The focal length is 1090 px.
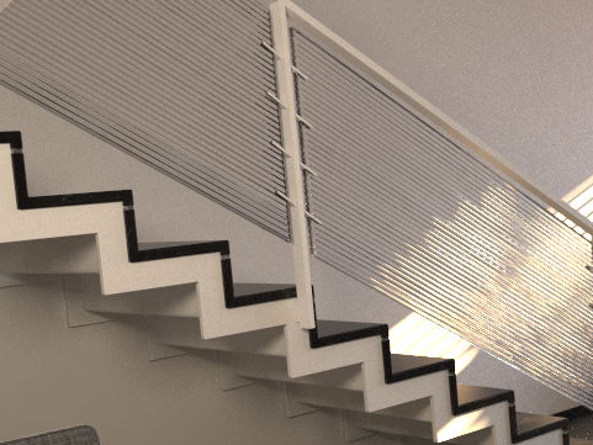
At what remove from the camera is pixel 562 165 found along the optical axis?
5558 millimetres

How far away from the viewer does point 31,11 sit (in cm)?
288

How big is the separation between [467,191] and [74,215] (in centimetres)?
144

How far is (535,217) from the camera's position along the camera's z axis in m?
4.01

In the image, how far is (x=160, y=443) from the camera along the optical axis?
413 centimetres

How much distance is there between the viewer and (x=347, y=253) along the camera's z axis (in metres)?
3.46

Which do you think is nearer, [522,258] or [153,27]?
[153,27]

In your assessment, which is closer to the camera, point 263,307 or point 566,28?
point 263,307

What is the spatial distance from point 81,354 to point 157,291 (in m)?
0.61

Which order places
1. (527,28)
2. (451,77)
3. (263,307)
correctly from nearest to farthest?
(263,307)
(451,77)
(527,28)

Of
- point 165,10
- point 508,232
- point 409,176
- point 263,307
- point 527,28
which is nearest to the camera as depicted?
point 165,10

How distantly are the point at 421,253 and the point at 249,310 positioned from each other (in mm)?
678

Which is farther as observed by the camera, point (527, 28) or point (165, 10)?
point (527, 28)

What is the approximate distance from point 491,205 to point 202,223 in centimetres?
113

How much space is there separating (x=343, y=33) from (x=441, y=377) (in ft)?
5.48

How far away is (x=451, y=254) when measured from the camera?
3.74 meters

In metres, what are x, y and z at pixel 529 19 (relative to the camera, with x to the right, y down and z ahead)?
(1.17, -1.02, 5.43)

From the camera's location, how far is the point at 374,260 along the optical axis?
11.6 feet

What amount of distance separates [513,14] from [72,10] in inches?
117

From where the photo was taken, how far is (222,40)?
3.21 m

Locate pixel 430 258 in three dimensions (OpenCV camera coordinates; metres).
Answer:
(0.46, 0.12, 3.68)

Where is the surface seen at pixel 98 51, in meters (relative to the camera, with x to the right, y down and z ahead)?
(-0.52, -0.45, 2.98)

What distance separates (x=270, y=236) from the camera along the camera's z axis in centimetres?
445
